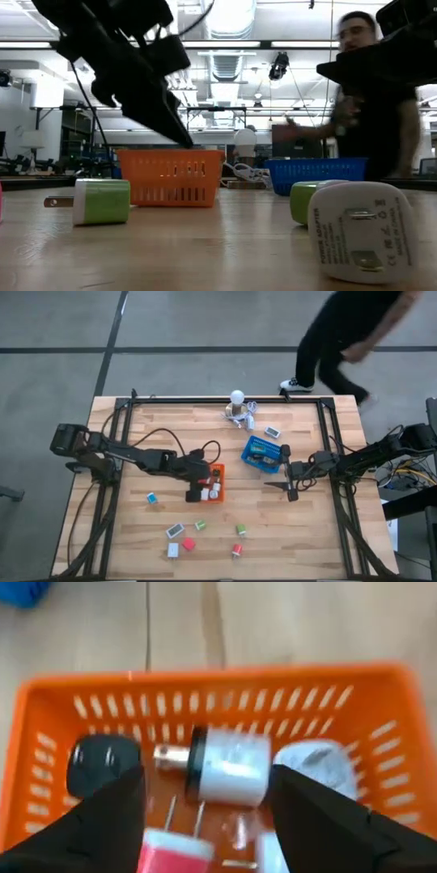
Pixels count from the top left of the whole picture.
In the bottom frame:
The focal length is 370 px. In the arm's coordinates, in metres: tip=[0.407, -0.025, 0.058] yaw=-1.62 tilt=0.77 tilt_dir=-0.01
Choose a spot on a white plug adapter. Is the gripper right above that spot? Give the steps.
White plug adapter: at (229, 762)
Spot straight below the gripper: (206, 812)
Gap right in the picture ~ 0.009 m
Gap up in the picture ~ 0.015 m
Picture right, in the arm's axes = (cos(yaw), sin(yaw)) = (cos(-1.62), sin(-1.62)) = (-0.049, -0.999)
Picture up, in the arm's axes = (-sin(yaw), cos(yaw)) = (0.999, -0.049)
Move = gap right * picture right + gap up * picture up = 0.009 * (-0.049, -0.999) + 0.015 * (0.999, -0.049) = (0.015, -0.010) m
Target = tip + move = (0.407, -0.025) + (0.015, -0.010) = (0.422, -0.035) m
Length of the move = sqrt(0.015**2 + (-0.010)**2) = 0.018 m
Lined up (within 0.02 m)? 0.018 < 0.02, so yes
